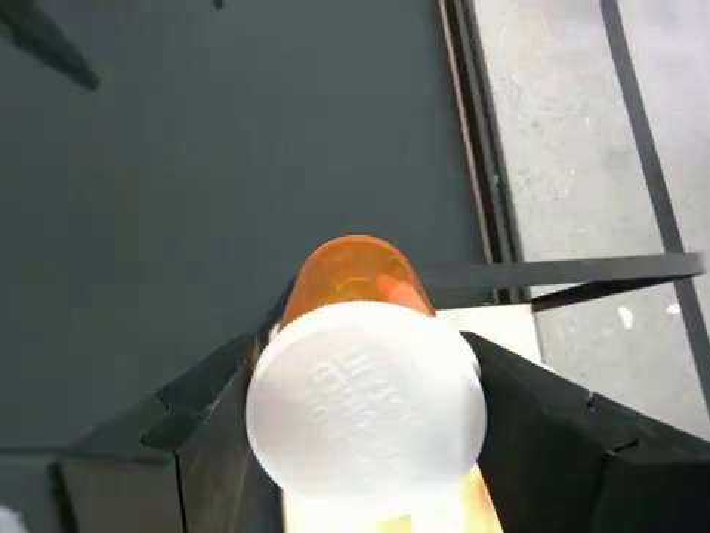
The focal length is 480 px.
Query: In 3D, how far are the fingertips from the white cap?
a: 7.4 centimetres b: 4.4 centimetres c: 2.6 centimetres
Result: c: 2.6 centimetres
